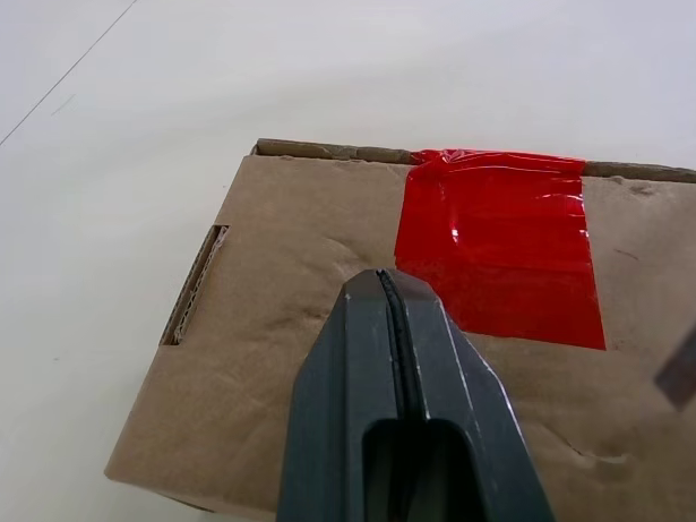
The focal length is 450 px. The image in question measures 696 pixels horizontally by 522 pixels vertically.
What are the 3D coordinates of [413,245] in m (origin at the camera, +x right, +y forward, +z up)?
(0.016, 0.112, 0.004)

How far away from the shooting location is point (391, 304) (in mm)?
75

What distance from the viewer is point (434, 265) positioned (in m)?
0.109

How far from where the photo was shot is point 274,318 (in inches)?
4.00

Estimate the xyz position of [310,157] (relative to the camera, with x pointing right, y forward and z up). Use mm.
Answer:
(-11, 135, 31)

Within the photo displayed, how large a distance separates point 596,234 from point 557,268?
1.6cm

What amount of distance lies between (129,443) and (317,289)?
1.96 inches

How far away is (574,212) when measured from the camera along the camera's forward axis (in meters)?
0.113

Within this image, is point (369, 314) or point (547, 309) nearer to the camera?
point (369, 314)

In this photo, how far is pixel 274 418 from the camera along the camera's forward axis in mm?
88

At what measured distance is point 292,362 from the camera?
0.095 metres

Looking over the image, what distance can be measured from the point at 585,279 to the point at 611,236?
1.6 centimetres

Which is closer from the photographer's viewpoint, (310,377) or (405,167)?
(310,377)

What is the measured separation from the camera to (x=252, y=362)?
0.095m

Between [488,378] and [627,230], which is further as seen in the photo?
[627,230]

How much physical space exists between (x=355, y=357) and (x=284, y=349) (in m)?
0.038

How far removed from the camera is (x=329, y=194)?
0.124 metres

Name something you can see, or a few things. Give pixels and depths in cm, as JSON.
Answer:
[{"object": "tape", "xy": [504, 245], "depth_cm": 10.9}]
